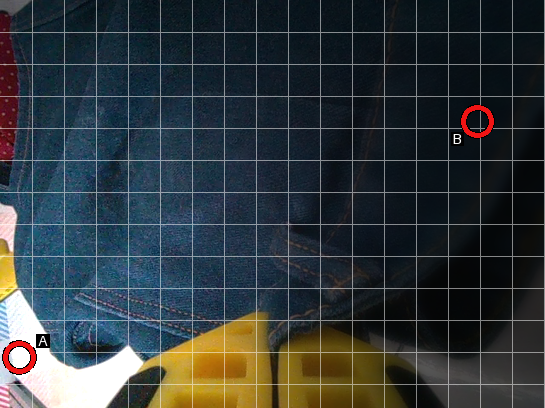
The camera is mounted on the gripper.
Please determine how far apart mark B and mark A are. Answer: approximately 76.8 centimetres
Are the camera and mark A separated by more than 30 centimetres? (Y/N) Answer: Y
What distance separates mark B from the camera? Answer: approximately 8.8 centimetres
